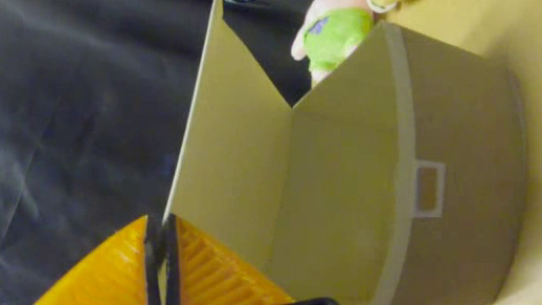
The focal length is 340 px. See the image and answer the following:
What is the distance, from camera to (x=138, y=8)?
0.841 metres

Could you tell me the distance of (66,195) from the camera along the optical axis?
0.686 m

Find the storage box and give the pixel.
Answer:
(455, 186)

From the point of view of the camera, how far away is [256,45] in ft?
3.000

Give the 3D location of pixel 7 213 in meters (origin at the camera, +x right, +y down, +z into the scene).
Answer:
(-0.590, 0.203, 0.629)

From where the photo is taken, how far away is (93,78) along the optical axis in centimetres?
76.4

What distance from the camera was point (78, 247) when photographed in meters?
0.670

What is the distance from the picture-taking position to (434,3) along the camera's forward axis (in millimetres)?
385

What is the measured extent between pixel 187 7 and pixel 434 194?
92.2 centimetres

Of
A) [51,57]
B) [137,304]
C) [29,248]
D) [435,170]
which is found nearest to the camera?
[137,304]

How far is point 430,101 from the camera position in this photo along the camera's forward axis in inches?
7.92

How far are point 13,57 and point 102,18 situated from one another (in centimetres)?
29.2

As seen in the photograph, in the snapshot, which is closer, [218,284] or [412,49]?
[218,284]

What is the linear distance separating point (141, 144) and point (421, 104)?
0.690 meters

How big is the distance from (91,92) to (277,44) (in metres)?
0.536

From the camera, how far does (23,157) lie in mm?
668

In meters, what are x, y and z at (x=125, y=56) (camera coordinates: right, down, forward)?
(-0.376, -0.284, 0.800)

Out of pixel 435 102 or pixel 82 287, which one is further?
pixel 435 102
